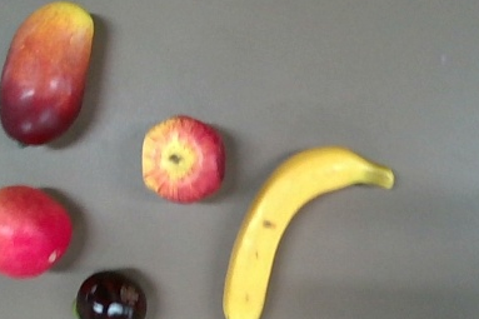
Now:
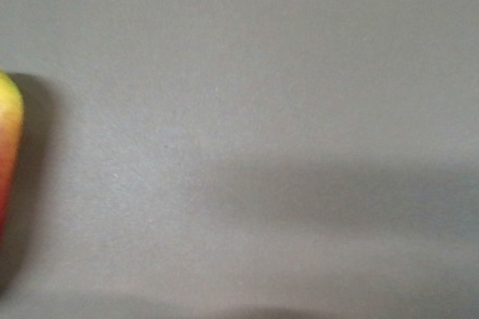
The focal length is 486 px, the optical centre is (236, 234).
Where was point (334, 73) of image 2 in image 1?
[254, 6]
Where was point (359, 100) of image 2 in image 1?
[268, 20]
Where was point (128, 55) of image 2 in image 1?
[146, 2]
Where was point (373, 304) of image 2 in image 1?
[281, 129]
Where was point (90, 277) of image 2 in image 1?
[130, 123]
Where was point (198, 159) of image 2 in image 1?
[185, 55]
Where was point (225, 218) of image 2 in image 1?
[201, 86]
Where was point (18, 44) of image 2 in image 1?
out of view
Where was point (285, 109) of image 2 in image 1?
[230, 26]
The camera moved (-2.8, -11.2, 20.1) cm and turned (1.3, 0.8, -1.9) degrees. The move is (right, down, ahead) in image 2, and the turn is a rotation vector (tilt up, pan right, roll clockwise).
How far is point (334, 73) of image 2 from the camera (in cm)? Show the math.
Match in image 1: (254, 6)
Lens distortion: small
Corrected for the turn = (254, 6) rotated by (-1.3, -0.8, 1.9) degrees = (254, 20)
Shift in x = 254 - 334 = -80 px
Pixels from centre = 254 - 236 = 18 px
Depth = (focal length * move right - pixels from centre * move ahead) / shift = (486 * (-2.8) - 18 * 20.1) / (-80) = (-1360.8 - 361.8) / (-80) = -1722.6 / (-80) = 21.5 cm
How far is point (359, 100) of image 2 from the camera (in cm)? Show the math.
Match in image 1: (268, 20)
Lens distortion: small
Corrected for the turn = (268, 20) rotated by (-1.3, -0.8, 1.9) degrees = (268, 34)
Shift in x = 268 - 359 = -91 px
Pixels from centre = 268 - 236 = 32 px
Depth = (focal length * move right - pixels from centre * move ahead) / shift = (486 * (-2.8) - 32 * 20.1) / (-91) = (-1360.8 - 643.2) / (-91) = -2004 / (-91) = 22.0 cm
